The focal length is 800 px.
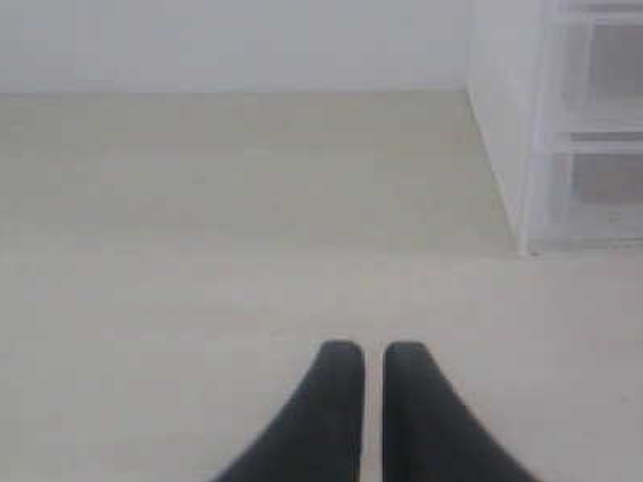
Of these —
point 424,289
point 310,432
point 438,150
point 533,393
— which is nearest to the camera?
point 310,432

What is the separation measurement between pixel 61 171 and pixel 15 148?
0.059m

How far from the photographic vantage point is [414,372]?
10.6 cm

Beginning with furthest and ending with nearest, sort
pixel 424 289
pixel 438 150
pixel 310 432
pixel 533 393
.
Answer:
pixel 438 150, pixel 424 289, pixel 533 393, pixel 310 432

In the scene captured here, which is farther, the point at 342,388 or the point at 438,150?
the point at 438,150

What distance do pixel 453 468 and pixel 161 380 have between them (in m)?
0.349

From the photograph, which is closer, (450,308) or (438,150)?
(450,308)

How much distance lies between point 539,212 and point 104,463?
0.898 ft

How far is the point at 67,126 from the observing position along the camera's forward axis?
66.8cm

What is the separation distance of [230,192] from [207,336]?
15.1 centimetres

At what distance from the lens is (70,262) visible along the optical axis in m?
0.505

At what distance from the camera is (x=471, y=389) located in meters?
0.395

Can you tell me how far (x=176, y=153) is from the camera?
61.8cm

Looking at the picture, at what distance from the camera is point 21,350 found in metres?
0.438

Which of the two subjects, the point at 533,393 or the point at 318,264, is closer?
the point at 533,393

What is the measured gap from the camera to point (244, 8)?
65.7 cm

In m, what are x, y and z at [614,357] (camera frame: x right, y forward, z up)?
(0.152, 0.408, -0.060)

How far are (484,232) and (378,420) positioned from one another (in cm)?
41.2

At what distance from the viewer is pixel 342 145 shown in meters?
0.618

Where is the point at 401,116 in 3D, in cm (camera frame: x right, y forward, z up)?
(6.6, 65.8, 10.3)

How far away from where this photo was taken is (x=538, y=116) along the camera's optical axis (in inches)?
17.32

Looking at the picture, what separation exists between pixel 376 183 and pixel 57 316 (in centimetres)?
22.9

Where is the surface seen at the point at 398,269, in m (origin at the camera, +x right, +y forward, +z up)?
(0.046, 0.482, -0.017)
